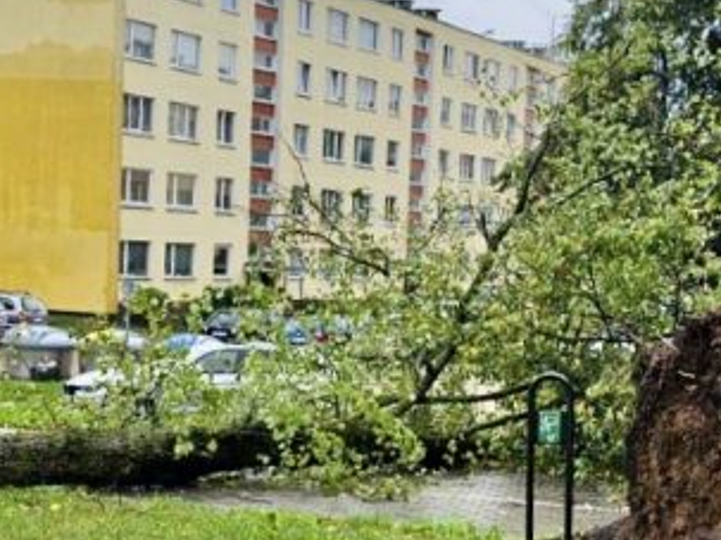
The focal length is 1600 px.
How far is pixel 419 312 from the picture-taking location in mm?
13895

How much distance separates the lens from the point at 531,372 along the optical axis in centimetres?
1402

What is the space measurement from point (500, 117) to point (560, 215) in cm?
241

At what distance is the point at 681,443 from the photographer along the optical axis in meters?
8.37

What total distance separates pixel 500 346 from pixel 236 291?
7.60 feet

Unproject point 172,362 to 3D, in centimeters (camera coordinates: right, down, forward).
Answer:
(-156, 78, 1354)

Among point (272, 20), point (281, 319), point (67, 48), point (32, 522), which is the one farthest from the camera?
point (272, 20)

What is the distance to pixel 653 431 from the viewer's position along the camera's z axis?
8491 mm

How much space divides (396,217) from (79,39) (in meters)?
41.5

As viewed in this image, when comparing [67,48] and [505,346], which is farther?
[67,48]

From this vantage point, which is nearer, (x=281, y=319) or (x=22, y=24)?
(x=281, y=319)

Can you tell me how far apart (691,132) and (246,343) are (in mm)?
4432

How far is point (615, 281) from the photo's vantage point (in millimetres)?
13618

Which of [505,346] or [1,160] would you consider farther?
[1,160]

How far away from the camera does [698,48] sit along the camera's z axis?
615 inches

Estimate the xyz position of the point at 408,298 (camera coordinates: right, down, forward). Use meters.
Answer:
(0.42, 0.25, 14.16)

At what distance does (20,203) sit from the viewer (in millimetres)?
55574

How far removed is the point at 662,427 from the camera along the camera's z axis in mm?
8464

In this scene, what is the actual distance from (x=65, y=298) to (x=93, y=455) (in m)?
40.8

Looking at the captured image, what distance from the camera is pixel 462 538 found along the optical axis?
441 inches

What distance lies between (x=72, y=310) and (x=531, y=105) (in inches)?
1630

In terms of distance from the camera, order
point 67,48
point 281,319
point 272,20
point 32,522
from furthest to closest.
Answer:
point 272,20, point 67,48, point 281,319, point 32,522

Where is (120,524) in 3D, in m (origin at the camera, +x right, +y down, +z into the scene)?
(-1.70, 1.82, 11.51)
